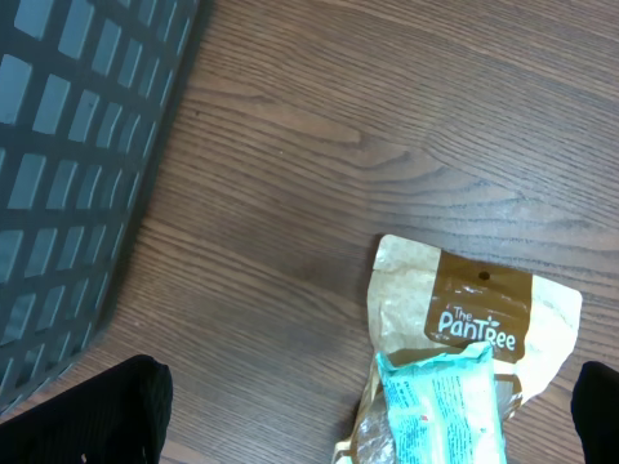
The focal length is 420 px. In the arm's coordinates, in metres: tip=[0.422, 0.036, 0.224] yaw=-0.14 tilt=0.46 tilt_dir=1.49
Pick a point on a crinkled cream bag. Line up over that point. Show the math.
Crinkled cream bag: at (449, 302)
Going straight down, the gripper lands at: (372, 280)
Error right in the picture ≈ 0.052 m
Error up in the picture ≈ -0.013 m
Picture right, in the arm's axes = (cos(yaw), sin(yaw)) = (cos(-0.14), sin(-0.14)) = (0.990, -0.140)
Picture up, in the arm's axes = (-sin(yaw), cos(yaw)) = (0.140, 0.990)
Move = error right * picture right + error up * picture up = 0.052 * (0.990, -0.140) + (-0.013) * (0.140, 0.990) = (0.050, -0.020) m
Target = tip + move = (0.422, 0.036) + (0.050, -0.020) = (0.472, 0.016) m
Length of the move = sqrt(0.050^2 + (-0.020)^2) = 0.054 m
Already lined up (within 0.02 m)? 0.054 >= 0.02, so no
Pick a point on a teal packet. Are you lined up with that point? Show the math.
Teal packet: at (440, 397)
Going straight down, the gripper lands at: (372, 280)
Error right in the picture ≈ 0.045 m
Error up in the picture ≈ -0.071 m
Picture right, in the arm's axes = (cos(yaw), sin(yaw)) = (cos(-0.14), sin(-0.14)) = (0.990, -0.140)
Picture up, in the arm's axes = (-sin(yaw), cos(yaw)) = (0.140, 0.990)
Move = error right * picture right + error up * picture up = 0.045 * (0.990, -0.140) + (-0.071) * (0.140, 0.990) = (0.035, -0.077) m
Target = tip + move = (0.422, 0.036) + (0.035, -0.077) = (0.457, -0.041) m
Length of the move = sqrt(0.035^2 + (-0.077)^2) = 0.085 m
Lined up (within 0.02 m)? 0.085 >= 0.02, so no
